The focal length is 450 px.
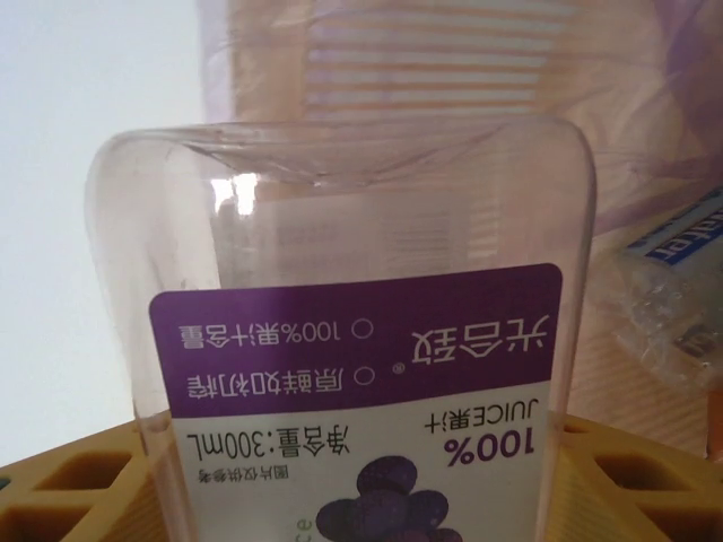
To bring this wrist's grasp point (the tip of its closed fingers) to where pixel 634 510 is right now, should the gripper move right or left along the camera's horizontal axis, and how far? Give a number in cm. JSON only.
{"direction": "right", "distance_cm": 3.6}

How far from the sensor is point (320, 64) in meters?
0.122

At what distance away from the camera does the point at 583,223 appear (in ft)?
0.623

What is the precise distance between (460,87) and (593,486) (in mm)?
116

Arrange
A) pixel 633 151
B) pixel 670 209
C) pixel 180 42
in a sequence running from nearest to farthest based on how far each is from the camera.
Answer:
1. pixel 180 42
2. pixel 633 151
3. pixel 670 209

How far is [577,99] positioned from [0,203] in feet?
0.706

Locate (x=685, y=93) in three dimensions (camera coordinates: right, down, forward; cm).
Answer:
(12.3, -6.7, 16.8)

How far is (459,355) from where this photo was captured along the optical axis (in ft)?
0.208

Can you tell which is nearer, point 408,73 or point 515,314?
point 515,314

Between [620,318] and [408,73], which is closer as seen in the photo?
[408,73]

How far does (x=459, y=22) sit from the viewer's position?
127mm

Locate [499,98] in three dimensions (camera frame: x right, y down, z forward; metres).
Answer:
(0.046, -0.057, 0.148)

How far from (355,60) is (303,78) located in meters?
0.015

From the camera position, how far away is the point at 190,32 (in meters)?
0.156

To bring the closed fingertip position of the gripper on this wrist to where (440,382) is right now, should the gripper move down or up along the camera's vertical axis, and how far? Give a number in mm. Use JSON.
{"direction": "up", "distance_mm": 18}

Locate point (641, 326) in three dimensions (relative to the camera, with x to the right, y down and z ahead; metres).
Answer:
(0.126, 0.026, 0.200)

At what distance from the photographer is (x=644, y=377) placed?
225mm

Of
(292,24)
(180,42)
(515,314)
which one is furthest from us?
(180,42)

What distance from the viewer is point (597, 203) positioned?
0.190m

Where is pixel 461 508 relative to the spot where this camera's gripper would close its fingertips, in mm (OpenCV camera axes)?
(15, 3, -25)

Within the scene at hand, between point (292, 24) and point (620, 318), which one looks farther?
point (620, 318)

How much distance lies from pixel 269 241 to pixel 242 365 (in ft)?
0.058

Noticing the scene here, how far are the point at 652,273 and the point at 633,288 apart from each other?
0.57 inches

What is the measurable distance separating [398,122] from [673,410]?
211 mm

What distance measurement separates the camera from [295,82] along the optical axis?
12.5 centimetres

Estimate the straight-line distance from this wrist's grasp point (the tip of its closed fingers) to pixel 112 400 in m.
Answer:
0.172

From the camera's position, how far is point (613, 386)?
8.72 inches
